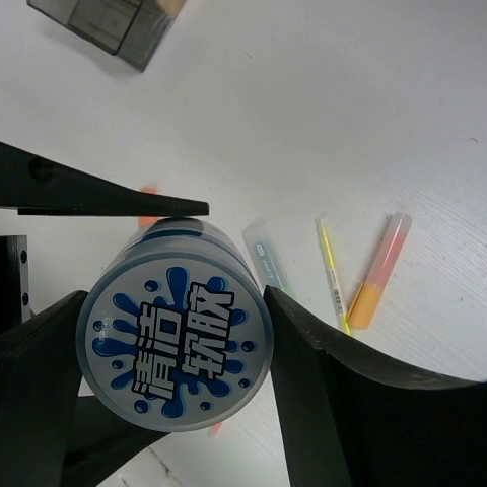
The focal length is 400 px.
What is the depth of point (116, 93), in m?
0.515
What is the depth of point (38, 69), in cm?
56.3
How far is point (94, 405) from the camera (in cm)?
17.2
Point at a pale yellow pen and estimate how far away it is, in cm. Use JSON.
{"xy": [326, 248], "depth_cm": 41.2}
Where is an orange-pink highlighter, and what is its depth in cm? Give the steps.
Location: (368, 296)
Edges: (355, 327), (405, 214)
Apparent size = √((405 − 355)² + (327 − 214)²) = 124 px
Actual size ≈ 11.9 cm
Depth = focal length × actual size / apparent size = 400 × 11.9 / 124 = 38.4 cm
